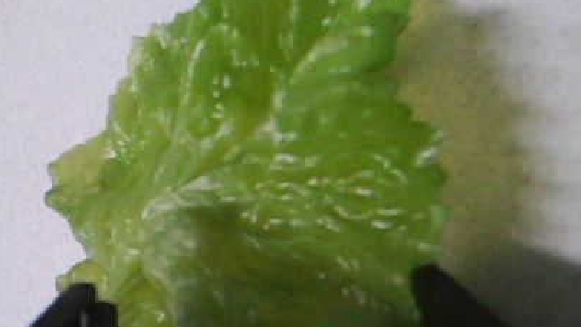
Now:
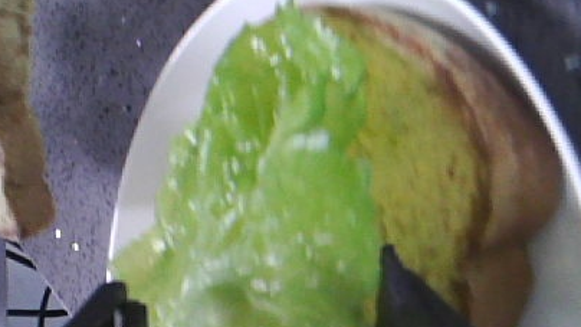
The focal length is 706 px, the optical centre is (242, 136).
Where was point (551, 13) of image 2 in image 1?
out of view
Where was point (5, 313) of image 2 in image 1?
out of view
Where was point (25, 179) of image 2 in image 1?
out of view
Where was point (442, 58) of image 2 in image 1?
out of view
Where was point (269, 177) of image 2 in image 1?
moved
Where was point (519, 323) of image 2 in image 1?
out of view
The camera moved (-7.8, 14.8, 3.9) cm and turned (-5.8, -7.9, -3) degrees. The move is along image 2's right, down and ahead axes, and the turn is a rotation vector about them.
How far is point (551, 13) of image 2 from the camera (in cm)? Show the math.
Same point in image 1: out of view, so can't triangulate
Estimated depth ≈ 15.3 cm
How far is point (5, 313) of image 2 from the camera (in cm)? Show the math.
Same point in image 1: out of view, so can't triangulate
Estimated depth ≈ 84.3 cm
